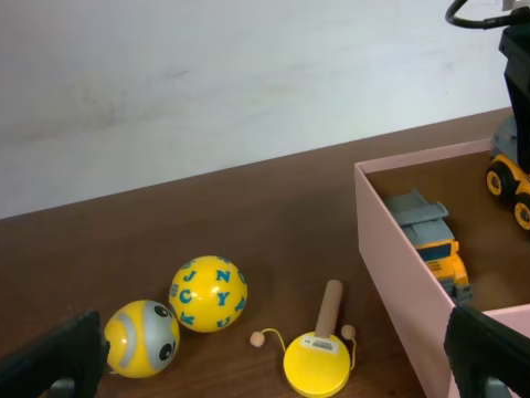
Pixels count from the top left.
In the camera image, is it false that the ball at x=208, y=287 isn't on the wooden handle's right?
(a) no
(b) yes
(a) no
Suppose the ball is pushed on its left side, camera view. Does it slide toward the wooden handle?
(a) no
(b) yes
(b) yes
